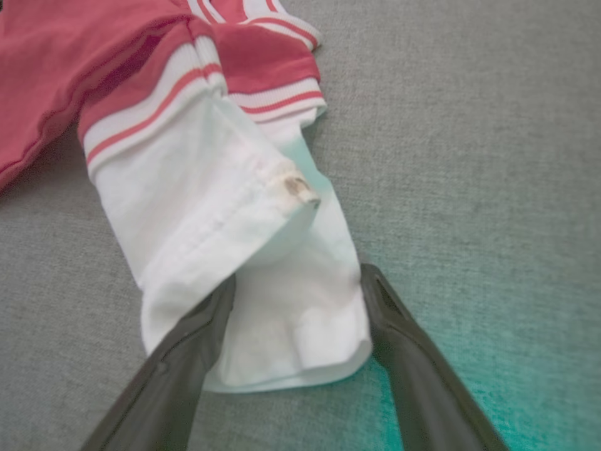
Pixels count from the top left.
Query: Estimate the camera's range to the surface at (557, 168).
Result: I'd say 10 cm.
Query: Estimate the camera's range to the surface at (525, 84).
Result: I'd say 13 cm.
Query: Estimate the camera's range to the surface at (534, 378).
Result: I'd say 8 cm.
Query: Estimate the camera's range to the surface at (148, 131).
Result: I'd say 10 cm.
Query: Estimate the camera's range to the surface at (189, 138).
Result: I'd say 10 cm.
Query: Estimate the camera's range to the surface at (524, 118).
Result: I'd say 12 cm.
